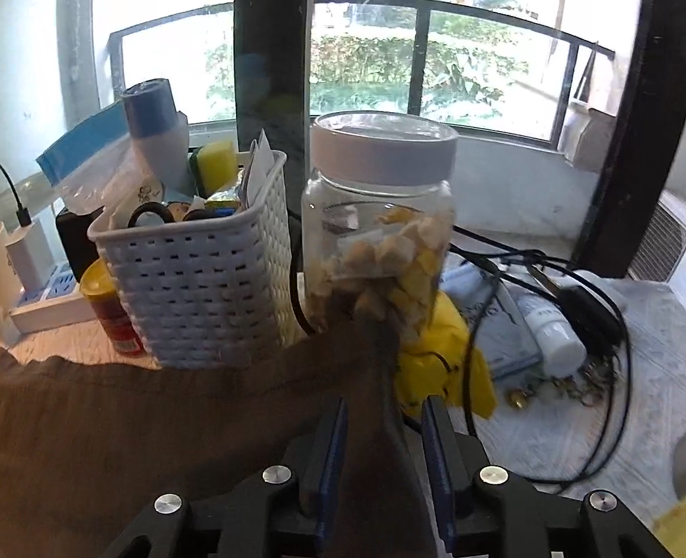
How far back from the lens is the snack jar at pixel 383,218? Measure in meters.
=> Somewhere near 0.153 meters.
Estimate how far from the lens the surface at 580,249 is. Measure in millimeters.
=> Close to 316 millimeters.
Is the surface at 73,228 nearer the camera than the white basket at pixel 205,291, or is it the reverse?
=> It looks like the white basket at pixel 205,291 is nearer.
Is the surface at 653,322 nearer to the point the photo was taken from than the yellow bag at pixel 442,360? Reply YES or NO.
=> NO
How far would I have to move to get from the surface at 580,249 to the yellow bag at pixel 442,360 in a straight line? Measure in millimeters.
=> Around 245 millimeters.
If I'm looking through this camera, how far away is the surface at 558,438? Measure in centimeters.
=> It's 17.3 centimeters away.
